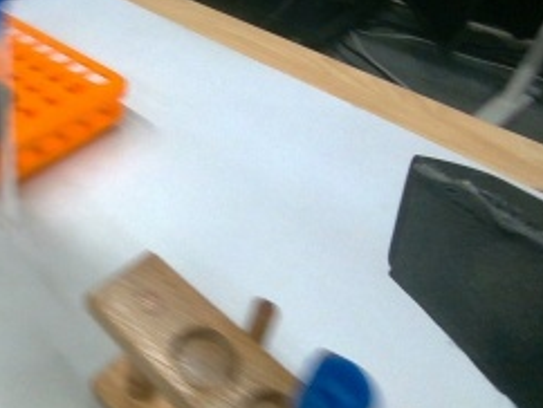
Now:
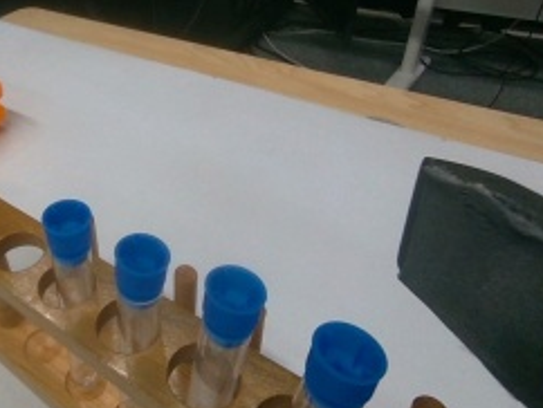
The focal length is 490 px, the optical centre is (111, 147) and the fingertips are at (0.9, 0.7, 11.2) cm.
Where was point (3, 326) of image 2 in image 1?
[133, 396]
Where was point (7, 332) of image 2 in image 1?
[136, 404]
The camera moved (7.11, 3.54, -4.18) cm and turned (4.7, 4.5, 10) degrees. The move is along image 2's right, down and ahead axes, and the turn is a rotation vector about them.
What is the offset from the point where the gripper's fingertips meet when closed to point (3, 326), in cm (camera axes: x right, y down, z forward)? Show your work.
Match in image 1: (133, 396)
Lens distortion: small
Without the rotation = (133, 396) rotated by (-4.7, -4.5, -10) degrees = (143, 443)
Disparity in x = 143 − 3 = 140 px
Pixels from centre = 143 − 111 = 32 px
Depth = (focal length × move right − pixels from centre × move ahead) / disparity = (490 × 7.11 − 32 × (-4.18)) / 140 = (3483.9 − (-133.76)) / 140 = 3617.66 / 140 = 25.8 cm
Right of the camera = (x − centre x) × depth / focal length = (3 − 111) × 25.8 / 490 = -5.7 cm
Down from the camera = (y − centre y) × depth / focal length = (326 − 147) × 25.8 / 490 = 9.4 cm
From the fingertips = (right, down, depth) − fingertips = (-5.7, 9.4, 25.8) − (0.9, 0.7, 11.2) = (-6.6, 8.7, 14.6) cm
Is that point where the fingertips would close? no
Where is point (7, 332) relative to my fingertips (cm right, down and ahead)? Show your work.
Match in image 1: (136, 404)
Lens distortion: small
Without the rotation = (136, 404) rotated by (-4.7, -4.5, -10) degrees = (148, 451)
Disparity in x = 148 − 7 = 141 px
Pixels from centre = 148 − 111 = 37 px
Depth = (focal length × move right − pixels from centre × move ahead) / disparity = (490 × 7.11 − 37 × (-4.18)) / 141 = (3483.9 − (-154.66)) / 141 = 3638.56 / 141 = 25.8 cm
Right of the camera ≈ -5.5 cm
Down from the camera ≈ 9.9 cm
From the fingertips = (right, down, depth) − fingertips = (-5.5, 9.9, 25.8) − (0.9, 0.7, 11.2) = (-6.4, 9.2, 14.6) cm
Is that point where the fingertips would close? no
